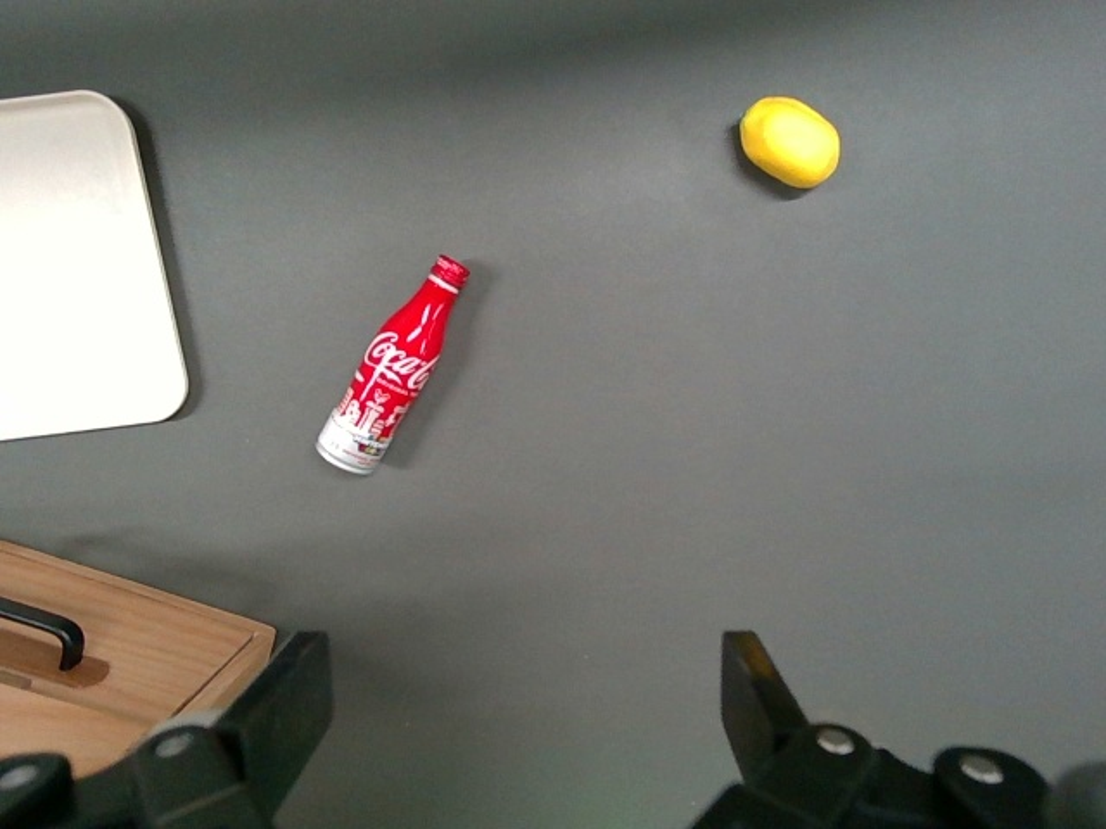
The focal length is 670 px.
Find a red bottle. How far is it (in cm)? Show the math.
Pixel: (401, 354)
Edges: (339, 465), (456, 262)
Span in the image = sqrt((456 - 339)^2 + (465 - 262)^2) = 234 px
Actual span: about 19.1 cm
Distance from the camera = focal length * actual span / span in the image = 670 * 19.1 / 234 = 54.7 cm
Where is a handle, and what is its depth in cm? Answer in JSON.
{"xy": [66, 631], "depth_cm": 45.5}
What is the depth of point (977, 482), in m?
0.584
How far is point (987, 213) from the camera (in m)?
0.545
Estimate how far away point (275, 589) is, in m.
0.593
